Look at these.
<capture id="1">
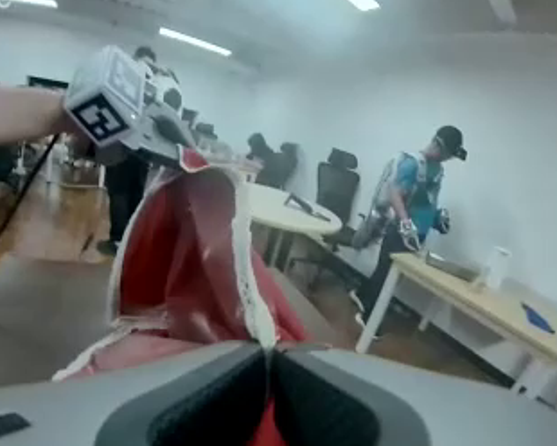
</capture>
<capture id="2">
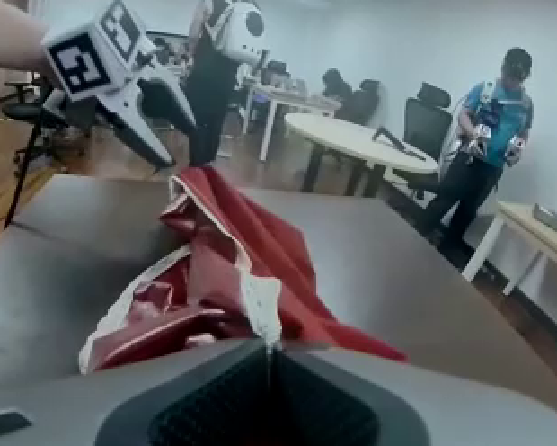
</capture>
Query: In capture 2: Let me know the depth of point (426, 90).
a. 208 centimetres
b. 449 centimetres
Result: a. 208 centimetres
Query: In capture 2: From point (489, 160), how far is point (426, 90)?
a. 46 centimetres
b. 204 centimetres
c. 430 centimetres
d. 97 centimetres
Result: d. 97 centimetres
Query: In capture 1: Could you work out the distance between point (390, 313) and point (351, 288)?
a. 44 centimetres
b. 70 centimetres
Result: a. 44 centimetres
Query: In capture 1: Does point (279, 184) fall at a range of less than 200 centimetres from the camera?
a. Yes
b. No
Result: b. No
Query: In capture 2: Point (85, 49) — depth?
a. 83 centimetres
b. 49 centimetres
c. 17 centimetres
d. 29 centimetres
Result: c. 17 centimetres
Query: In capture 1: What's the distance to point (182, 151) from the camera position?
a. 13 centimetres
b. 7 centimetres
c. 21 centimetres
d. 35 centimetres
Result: d. 35 centimetres
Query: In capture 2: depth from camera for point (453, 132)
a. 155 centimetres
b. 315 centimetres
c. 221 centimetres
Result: c. 221 centimetres
